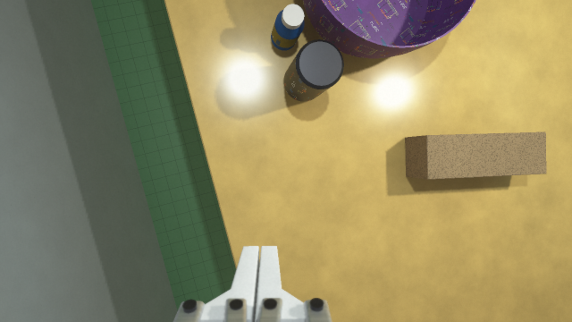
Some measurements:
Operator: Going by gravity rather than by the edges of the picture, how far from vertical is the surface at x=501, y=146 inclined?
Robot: approximately 90 deg
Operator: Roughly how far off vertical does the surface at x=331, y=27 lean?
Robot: approximately 4 deg
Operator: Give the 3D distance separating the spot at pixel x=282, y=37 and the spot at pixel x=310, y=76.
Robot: approximately 10 centimetres
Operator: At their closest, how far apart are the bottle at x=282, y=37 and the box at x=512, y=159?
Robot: approximately 25 centimetres
